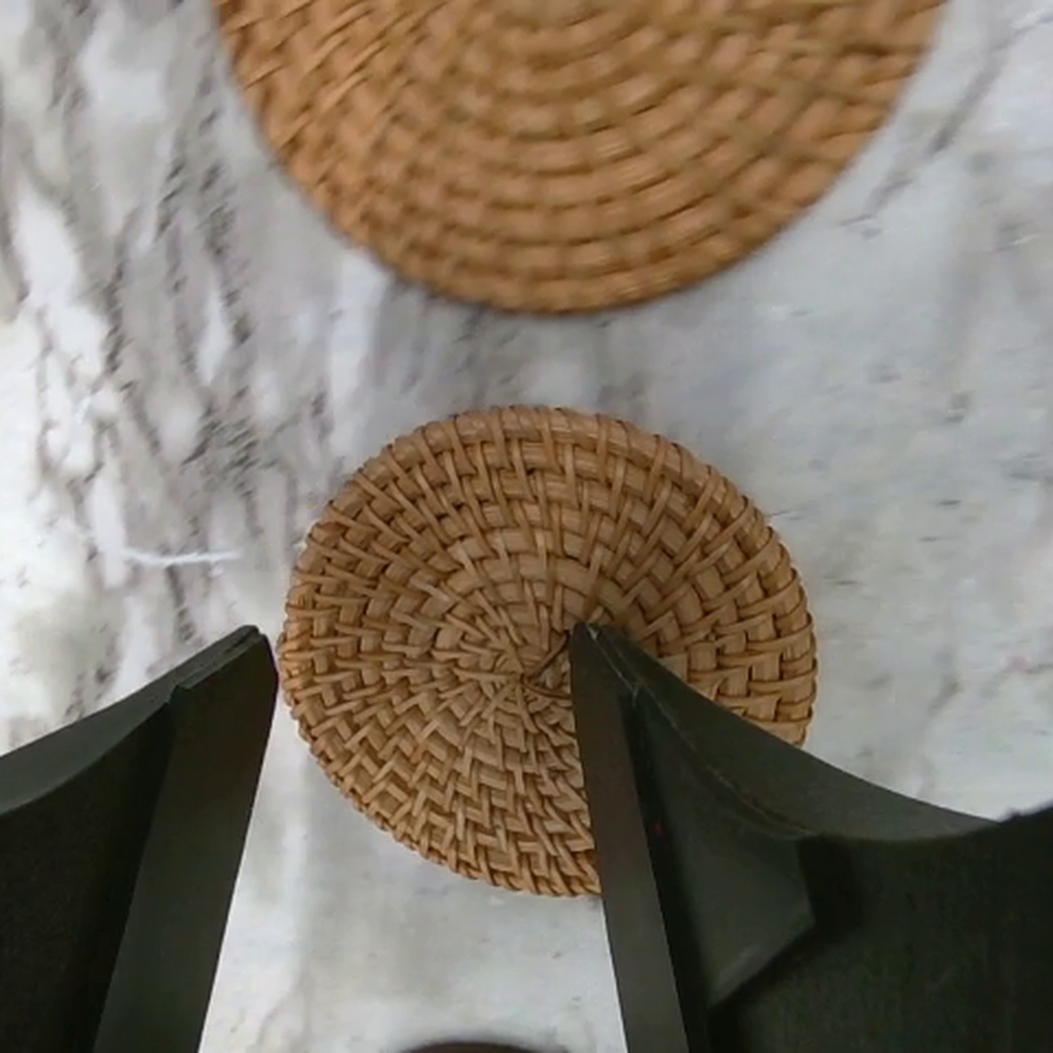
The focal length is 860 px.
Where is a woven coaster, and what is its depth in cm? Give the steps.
Position in the image: (503, 527)
Edge pixels: (336, 783), (737, 490)
Size in pixels = √((737 − 336)² + (783 − 490)²) = 497 px
Real size ≈ 8.9 cm
Depth = focal length × real size / size in pixels = 860 × 8.9 / 497 = 15.4 cm
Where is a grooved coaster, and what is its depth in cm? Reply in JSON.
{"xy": [536, 154], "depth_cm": 13.0}
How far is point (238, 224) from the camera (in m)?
0.149
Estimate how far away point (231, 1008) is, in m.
0.215
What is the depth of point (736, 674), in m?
0.147
